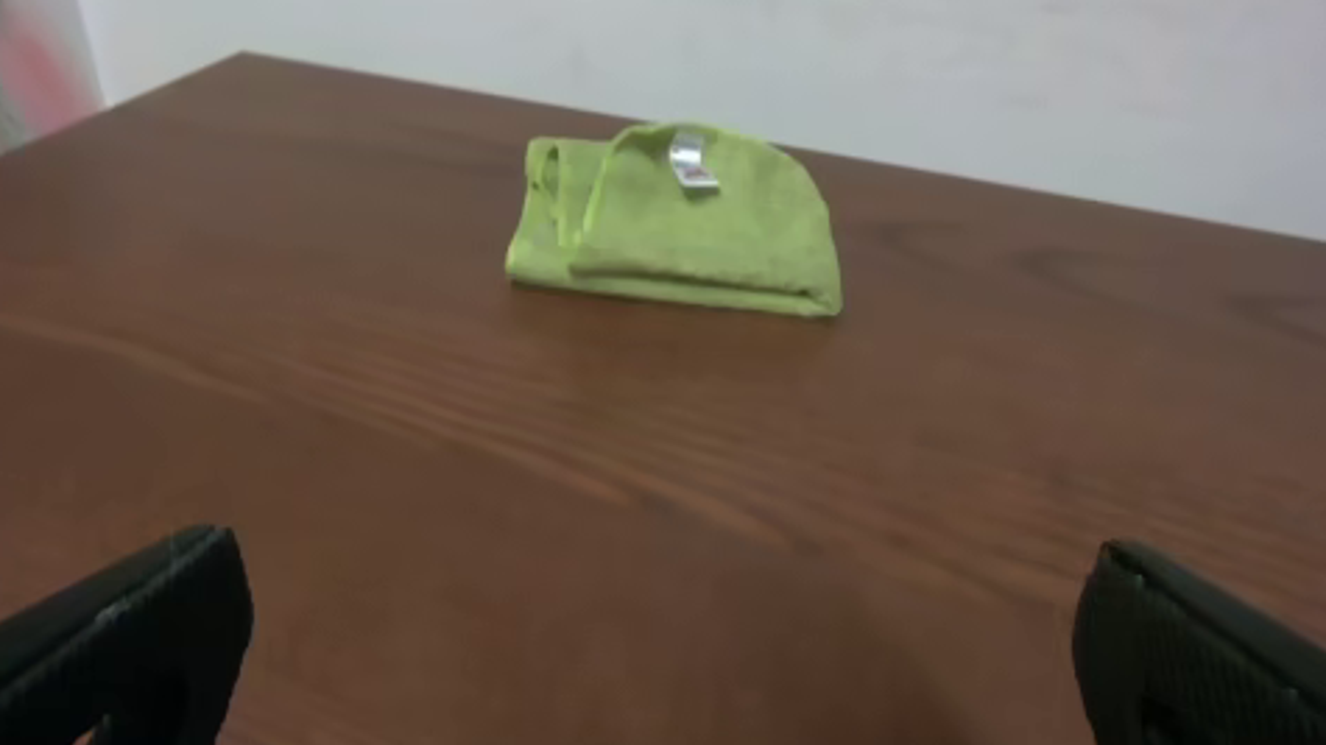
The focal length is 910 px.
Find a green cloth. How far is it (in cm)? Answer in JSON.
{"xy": [635, 238], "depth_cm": 45.6}
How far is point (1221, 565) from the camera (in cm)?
32.7
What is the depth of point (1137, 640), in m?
0.084
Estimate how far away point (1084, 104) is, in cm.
59.5
